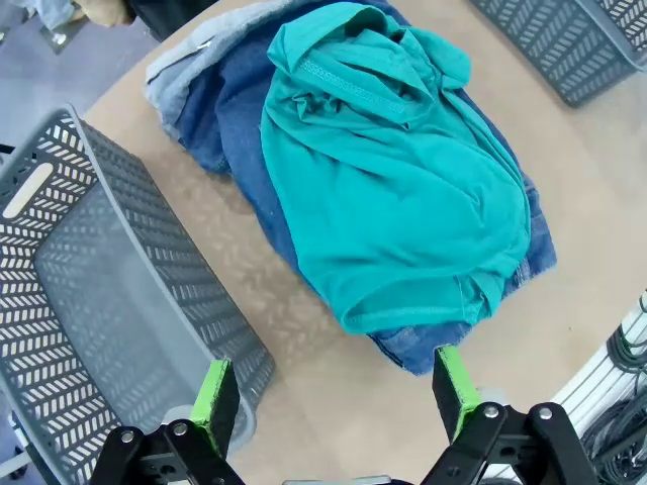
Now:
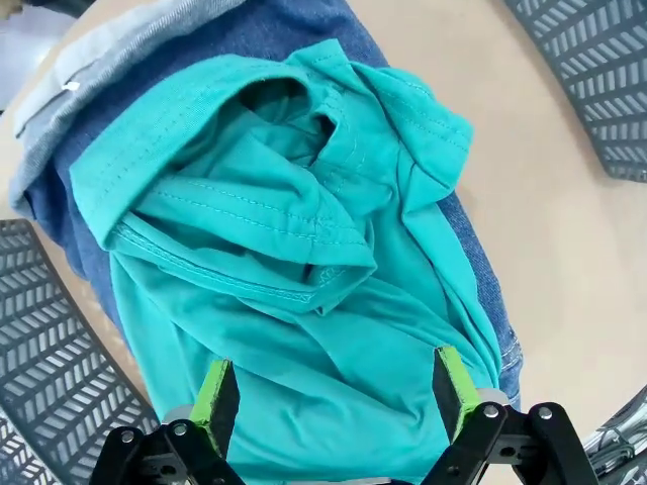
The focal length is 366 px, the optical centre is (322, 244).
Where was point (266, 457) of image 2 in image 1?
[376, 244]
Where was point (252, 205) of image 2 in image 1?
[374, 54]
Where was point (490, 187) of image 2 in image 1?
[489, 113]
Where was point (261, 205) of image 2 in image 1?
[378, 54]
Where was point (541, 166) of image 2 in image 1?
[520, 100]
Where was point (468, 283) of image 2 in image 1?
[486, 129]
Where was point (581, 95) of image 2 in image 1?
[536, 54]
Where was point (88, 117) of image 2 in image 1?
[249, 41]
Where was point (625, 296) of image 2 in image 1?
[607, 191]
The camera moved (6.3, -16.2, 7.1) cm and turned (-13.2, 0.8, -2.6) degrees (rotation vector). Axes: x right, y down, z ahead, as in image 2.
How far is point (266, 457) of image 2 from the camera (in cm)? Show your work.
In image 1: (376, 244)
Lens distortion: too large to triangulate
Estimated depth ~ 16.4 cm
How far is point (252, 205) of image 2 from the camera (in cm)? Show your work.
In image 1: (374, 54)
Lens distortion: too large to triangulate
Estimated depth ~ 11.8 cm
